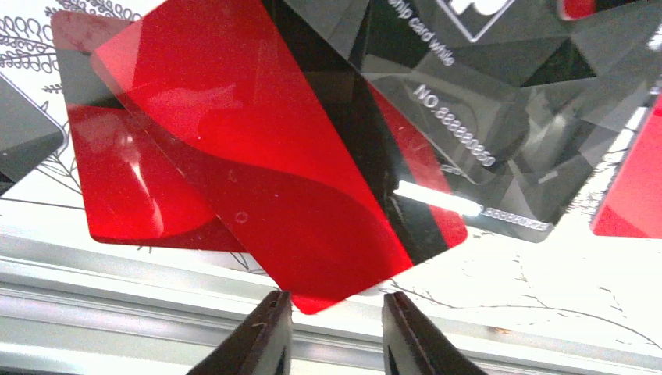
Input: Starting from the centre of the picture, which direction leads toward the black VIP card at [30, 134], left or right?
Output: Left
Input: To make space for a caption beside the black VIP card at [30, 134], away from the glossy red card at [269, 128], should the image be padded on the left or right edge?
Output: Left
